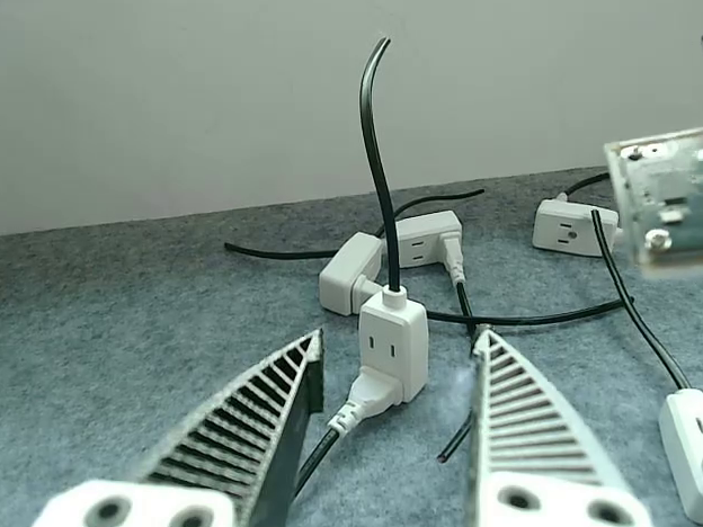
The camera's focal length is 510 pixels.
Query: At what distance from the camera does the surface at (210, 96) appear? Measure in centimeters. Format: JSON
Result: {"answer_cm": 40.2}
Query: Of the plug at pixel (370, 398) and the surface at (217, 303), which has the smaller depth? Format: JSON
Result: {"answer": "plug at pixel (370, 398)"}
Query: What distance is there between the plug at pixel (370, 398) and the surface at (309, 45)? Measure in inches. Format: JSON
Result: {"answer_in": 10.8}
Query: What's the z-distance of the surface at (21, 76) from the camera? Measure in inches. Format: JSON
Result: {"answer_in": 15.0}
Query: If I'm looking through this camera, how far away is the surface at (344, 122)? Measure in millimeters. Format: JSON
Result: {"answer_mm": 423}
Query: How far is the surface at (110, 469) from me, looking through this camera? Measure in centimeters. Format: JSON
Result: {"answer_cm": 22.8}
